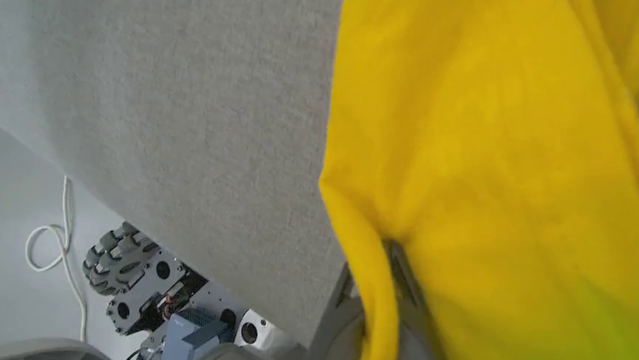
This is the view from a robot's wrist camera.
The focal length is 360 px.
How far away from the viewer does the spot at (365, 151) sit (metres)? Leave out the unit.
0.110
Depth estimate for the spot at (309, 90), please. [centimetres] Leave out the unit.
14.6
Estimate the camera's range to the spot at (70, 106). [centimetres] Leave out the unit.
23.3
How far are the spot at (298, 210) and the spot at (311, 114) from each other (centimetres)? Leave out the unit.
4.2
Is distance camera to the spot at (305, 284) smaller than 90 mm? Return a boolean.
False
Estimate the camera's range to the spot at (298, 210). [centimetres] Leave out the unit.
16.0
